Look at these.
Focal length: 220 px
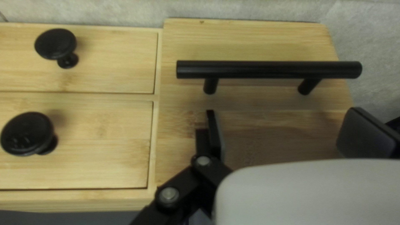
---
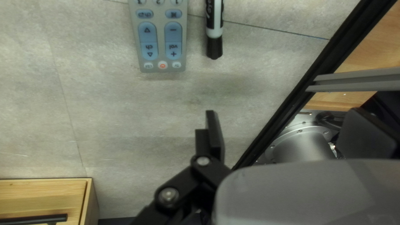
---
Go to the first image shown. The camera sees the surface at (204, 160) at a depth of 4.2 inches.
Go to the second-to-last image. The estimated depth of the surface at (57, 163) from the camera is 6.3 inches.
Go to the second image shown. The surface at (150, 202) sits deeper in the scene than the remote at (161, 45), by 14.2 inches.
